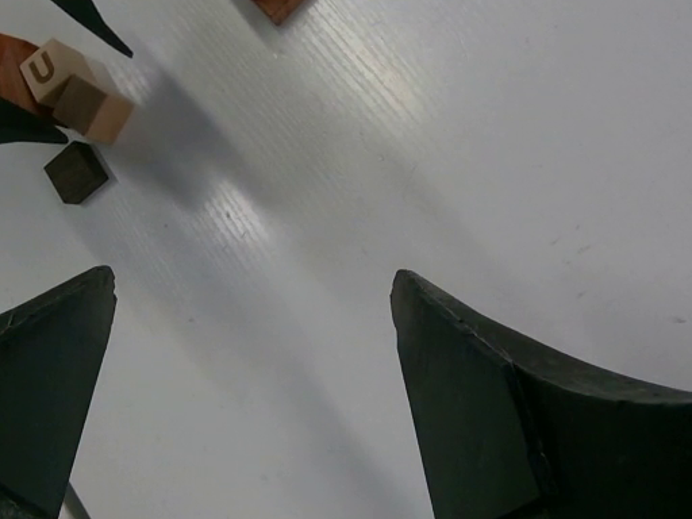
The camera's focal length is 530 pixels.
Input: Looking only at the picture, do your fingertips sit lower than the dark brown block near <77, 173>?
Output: Yes.
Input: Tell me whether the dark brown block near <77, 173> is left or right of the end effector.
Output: left
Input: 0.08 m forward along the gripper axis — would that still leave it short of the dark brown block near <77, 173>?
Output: Yes.
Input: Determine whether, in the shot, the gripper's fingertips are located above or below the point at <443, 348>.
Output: Above.
